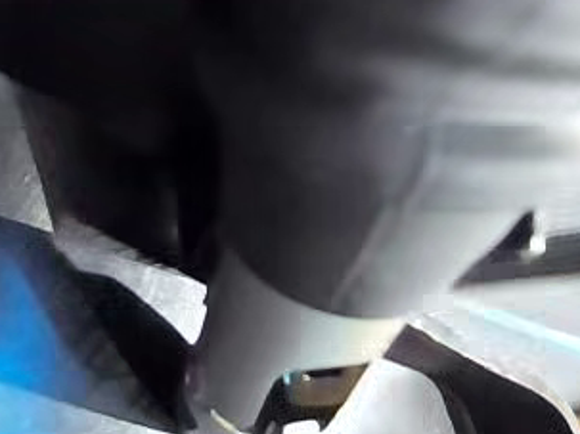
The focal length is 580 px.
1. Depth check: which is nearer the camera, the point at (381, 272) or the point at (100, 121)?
the point at (381, 272)
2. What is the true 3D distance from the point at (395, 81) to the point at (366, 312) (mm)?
roughly 30 mm
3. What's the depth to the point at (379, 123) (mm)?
roughly 65 mm
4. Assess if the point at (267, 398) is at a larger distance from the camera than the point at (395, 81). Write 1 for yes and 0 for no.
1
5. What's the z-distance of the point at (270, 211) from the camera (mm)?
roughly 72 mm
